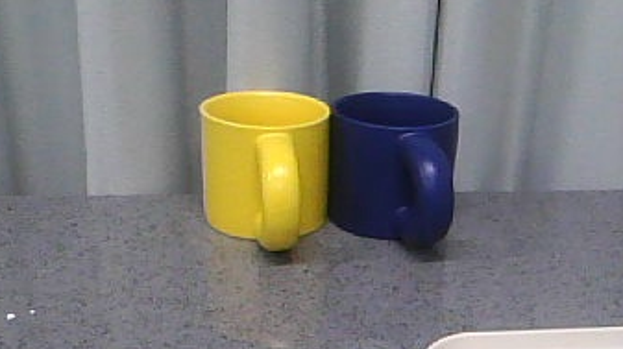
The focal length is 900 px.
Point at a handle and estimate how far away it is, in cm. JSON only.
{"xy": [278, 218], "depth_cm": 57.0}
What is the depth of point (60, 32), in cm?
64.5
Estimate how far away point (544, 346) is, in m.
0.496
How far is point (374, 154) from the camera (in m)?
0.605
